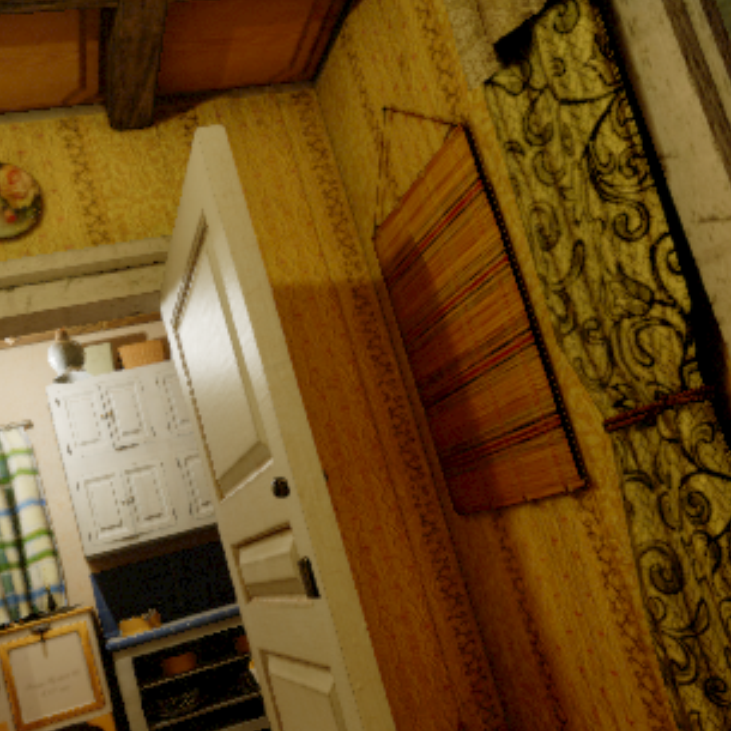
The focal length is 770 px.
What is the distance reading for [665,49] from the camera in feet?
5.78

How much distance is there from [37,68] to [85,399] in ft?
8.06

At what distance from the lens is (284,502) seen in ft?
6.14

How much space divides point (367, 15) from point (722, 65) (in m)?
1.48

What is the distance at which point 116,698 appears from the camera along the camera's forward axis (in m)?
4.66

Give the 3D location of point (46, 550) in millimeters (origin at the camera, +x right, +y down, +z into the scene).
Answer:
(-2101, 1217, 4702)

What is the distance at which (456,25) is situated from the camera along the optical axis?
82.6 inches

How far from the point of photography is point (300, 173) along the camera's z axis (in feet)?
10.6

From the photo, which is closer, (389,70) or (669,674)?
(669,674)

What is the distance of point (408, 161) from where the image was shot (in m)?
2.79

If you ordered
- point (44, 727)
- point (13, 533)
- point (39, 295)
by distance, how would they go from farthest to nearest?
point (13, 533) > point (44, 727) > point (39, 295)

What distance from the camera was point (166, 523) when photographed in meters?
4.65

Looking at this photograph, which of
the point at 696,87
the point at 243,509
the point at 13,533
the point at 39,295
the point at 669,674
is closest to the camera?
the point at 696,87

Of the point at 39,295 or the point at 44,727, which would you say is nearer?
the point at 39,295

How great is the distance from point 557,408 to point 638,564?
523 mm

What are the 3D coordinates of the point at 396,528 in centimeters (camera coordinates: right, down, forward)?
(11, 63, 292)

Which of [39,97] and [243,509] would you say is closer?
[243,509]

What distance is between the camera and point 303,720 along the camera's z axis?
7.00ft

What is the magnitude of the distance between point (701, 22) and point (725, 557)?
3.57 ft

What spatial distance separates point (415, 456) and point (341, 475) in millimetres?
318

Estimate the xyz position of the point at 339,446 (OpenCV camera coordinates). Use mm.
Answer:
(-115, 325, 2936)

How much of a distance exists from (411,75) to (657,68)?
3.49 ft

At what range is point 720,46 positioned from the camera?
1.73 m
